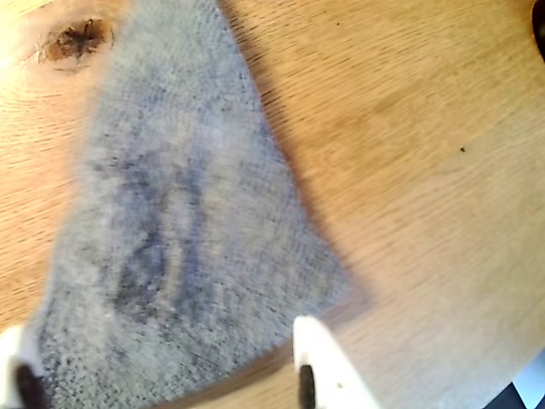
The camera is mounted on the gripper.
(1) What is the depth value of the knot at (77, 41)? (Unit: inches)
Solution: approx. 8.3 in
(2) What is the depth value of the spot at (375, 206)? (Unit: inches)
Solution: approx. 9.2 in
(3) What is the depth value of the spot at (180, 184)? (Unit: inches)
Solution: approx. 8.7 in
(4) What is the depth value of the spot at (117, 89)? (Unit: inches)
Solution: approx. 8.3 in
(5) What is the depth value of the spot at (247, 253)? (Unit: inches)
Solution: approx. 8.6 in
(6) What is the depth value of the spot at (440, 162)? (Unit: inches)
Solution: approx. 9.5 in
